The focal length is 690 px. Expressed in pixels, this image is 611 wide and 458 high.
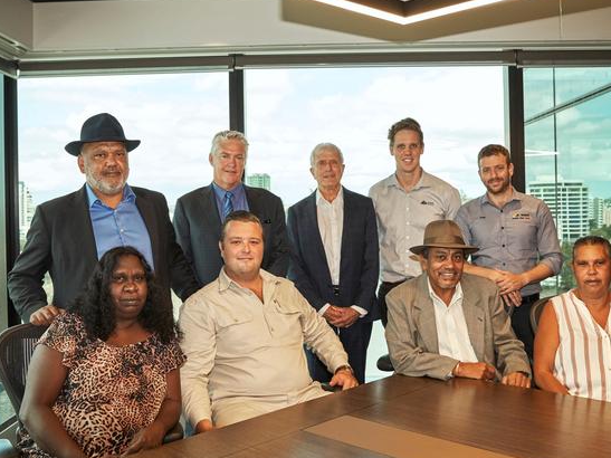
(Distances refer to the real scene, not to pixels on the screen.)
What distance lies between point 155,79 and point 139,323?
2939 millimetres

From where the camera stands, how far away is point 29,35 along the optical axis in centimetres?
484

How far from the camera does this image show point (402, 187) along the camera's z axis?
4167mm

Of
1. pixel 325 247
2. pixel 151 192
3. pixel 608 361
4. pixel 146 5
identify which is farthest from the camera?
pixel 146 5

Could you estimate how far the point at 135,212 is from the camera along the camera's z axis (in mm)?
3304

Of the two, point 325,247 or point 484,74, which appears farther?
point 484,74

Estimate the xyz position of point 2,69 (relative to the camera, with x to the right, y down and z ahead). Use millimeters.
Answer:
(-2124, -1117, 4842)

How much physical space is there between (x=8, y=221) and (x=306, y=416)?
3713mm

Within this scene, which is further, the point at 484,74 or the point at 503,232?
the point at 484,74

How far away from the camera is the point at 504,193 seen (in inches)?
155

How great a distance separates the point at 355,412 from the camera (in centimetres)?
224

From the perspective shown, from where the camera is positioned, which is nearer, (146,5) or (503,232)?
(503,232)

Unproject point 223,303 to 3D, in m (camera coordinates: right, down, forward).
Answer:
(-0.34, 0.31, 2.92)

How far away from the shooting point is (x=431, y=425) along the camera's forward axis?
211 centimetres

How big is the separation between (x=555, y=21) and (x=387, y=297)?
9.63 feet

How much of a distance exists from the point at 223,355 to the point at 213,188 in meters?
1.30

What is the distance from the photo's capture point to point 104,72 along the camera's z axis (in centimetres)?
504

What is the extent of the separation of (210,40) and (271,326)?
2666mm

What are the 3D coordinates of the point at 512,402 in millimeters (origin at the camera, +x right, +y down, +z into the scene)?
(693, 582, 2331)

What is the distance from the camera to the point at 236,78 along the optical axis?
5.04m

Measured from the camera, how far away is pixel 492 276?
377 centimetres

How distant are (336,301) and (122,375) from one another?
5.69 feet

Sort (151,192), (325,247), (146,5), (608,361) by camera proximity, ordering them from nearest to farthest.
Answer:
(608,361), (151,192), (325,247), (146,5)
